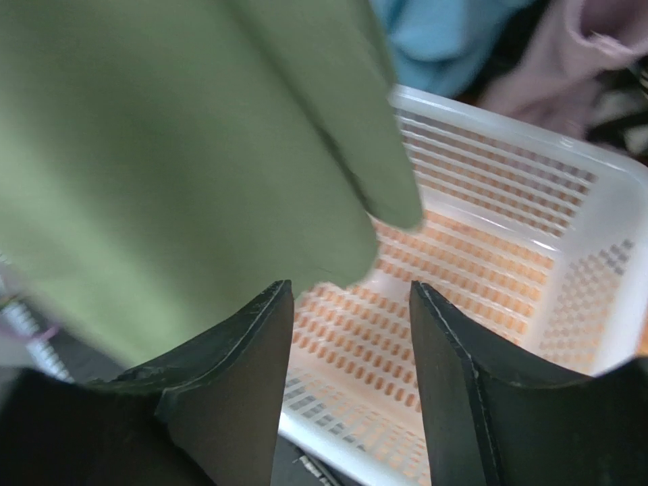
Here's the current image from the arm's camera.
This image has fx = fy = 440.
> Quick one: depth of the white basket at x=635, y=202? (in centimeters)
29.0
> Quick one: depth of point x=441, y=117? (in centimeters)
33.2
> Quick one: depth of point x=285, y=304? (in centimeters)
13.7
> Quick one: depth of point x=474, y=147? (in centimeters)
33.8
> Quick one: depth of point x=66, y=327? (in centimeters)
45.6
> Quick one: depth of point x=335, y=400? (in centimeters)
36.7
